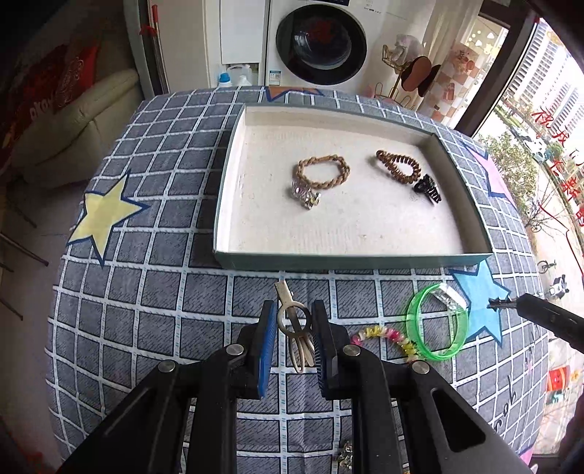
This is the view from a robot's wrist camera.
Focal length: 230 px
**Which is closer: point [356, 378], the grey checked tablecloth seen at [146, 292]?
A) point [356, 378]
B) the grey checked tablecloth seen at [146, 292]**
A

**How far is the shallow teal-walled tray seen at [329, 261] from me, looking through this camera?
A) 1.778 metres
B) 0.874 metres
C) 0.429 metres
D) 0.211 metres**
D

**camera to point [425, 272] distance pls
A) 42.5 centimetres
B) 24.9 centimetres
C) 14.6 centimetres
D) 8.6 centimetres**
B

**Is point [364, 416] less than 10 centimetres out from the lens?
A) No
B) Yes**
B

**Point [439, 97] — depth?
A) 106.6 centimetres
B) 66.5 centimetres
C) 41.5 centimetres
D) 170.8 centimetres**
B

